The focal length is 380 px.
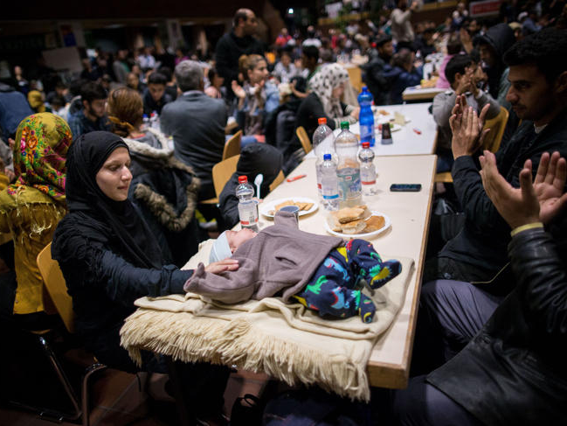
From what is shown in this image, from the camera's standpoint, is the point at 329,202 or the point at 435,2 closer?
the point at 329,202

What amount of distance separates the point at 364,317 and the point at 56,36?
13.6 meters

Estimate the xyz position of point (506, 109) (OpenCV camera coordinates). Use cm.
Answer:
(178, -82, 306)

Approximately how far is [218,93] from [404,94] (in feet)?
9.41

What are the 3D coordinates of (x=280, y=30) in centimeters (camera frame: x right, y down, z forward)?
(-13, -879, 1828)

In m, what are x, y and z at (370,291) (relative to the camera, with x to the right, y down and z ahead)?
(0.27, 0.24, 1.18)

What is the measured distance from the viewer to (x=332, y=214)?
1758 millimetres

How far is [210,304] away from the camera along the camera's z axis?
48.1 inches

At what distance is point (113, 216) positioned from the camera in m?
1.67

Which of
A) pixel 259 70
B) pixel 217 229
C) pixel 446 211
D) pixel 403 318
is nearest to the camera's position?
pixel 403 318

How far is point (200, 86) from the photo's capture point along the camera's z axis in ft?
12.8

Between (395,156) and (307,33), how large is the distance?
15.1 metres

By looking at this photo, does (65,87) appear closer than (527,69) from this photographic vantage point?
No

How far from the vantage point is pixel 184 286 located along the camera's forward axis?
1127 millimetres

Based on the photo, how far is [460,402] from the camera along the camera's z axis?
1.11 meters

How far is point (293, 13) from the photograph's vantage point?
16619mm

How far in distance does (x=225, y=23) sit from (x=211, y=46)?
51.0 inches

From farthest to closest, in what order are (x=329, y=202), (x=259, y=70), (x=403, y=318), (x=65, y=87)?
(x=65, y=87)
(x=259, y=70)
(x=329, y=202)
(x=403, y=318)

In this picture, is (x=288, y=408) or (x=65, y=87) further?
(x=65, y=87)

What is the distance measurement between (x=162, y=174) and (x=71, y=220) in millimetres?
1167

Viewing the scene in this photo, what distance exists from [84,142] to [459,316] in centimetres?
175

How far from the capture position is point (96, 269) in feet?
4.76

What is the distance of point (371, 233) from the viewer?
1.55 metres
